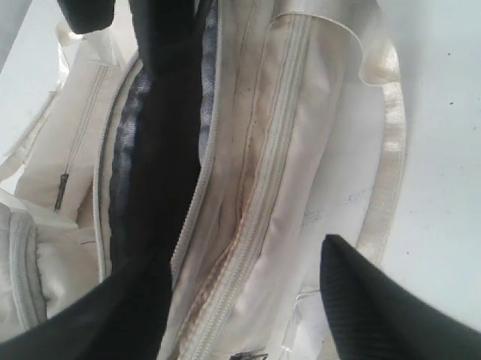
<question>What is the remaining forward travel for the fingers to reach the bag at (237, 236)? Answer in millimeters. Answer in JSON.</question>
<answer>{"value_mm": 52}</answer>
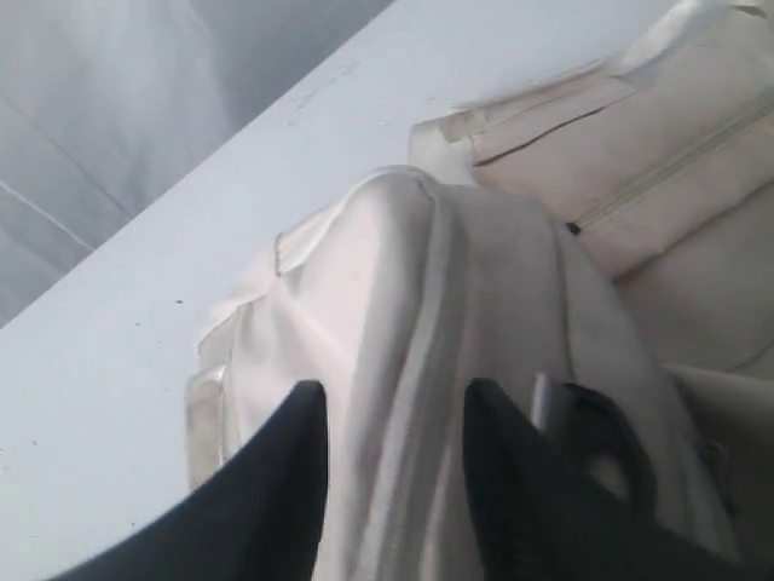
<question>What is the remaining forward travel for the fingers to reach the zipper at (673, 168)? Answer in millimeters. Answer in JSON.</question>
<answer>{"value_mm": 212}</answer>
